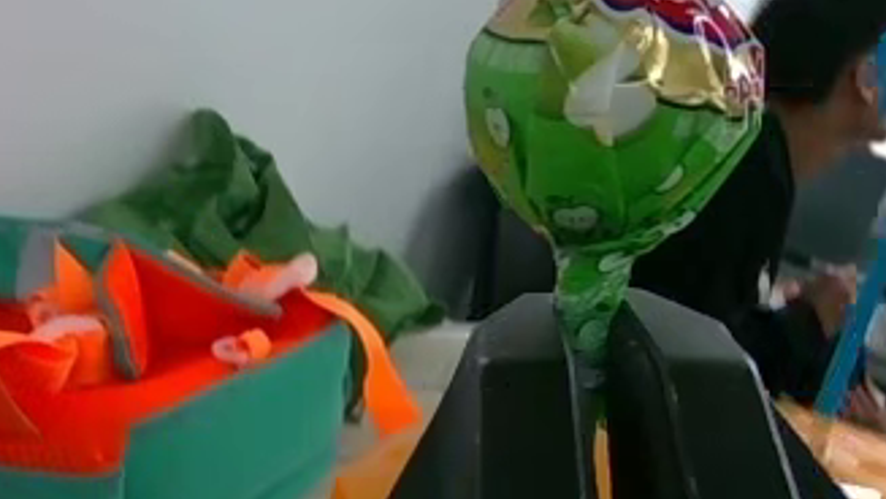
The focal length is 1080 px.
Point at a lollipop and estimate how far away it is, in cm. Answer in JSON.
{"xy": [613, 77], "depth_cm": 9.0}
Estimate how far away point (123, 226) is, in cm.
70.4
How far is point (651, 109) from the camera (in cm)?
9.0
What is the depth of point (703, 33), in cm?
9.4
